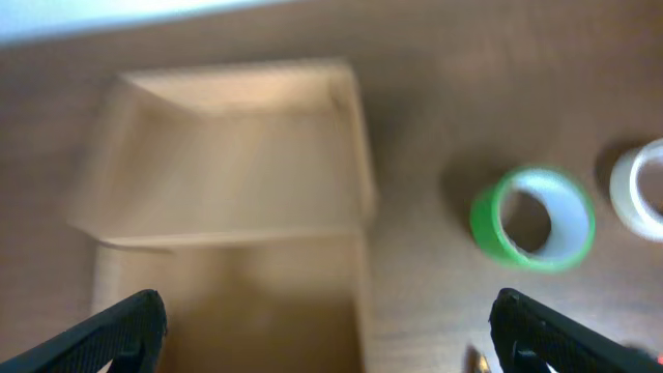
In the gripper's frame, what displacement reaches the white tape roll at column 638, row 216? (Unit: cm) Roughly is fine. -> 30 centimeters to the right, then 10 centimeters down, then 21 centimeters forward
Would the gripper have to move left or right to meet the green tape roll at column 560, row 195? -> Right
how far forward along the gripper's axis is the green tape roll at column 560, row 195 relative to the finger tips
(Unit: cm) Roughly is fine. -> 22 centimeters
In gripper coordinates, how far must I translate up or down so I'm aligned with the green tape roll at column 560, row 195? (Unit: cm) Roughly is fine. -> 8 centimeters down
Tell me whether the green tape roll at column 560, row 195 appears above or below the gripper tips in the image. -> Above
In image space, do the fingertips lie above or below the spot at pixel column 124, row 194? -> Below
